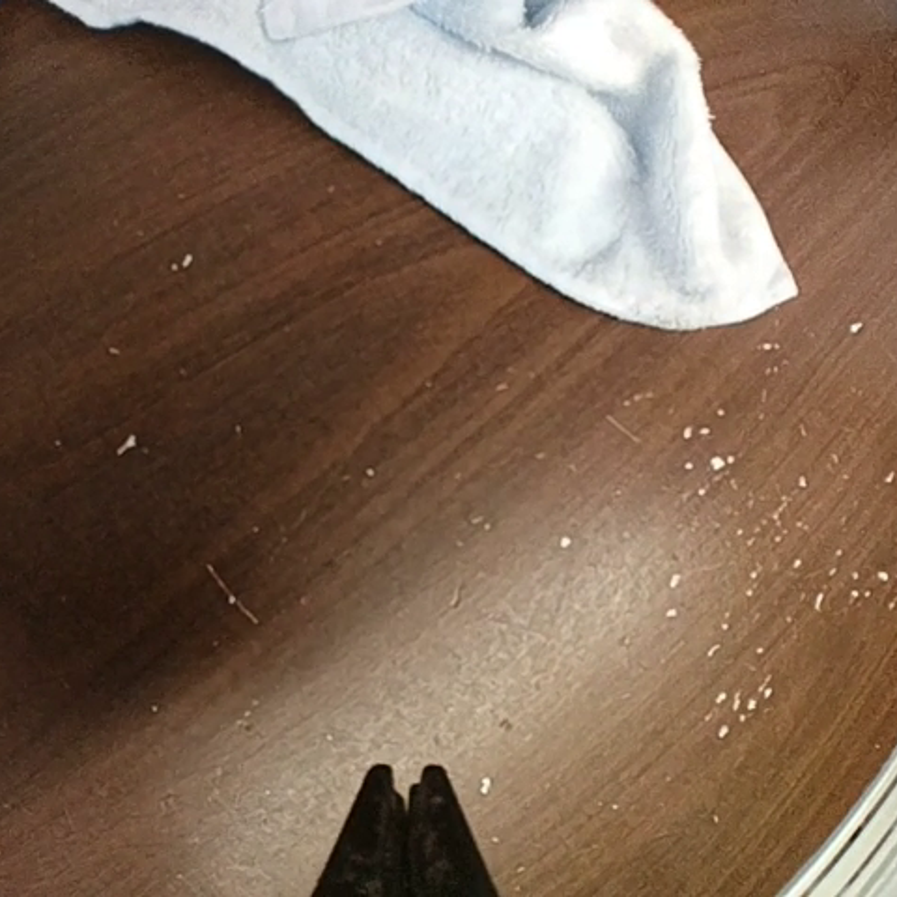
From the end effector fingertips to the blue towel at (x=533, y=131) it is 16.8cm.
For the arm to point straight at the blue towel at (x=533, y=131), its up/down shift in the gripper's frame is 10.8cm up.
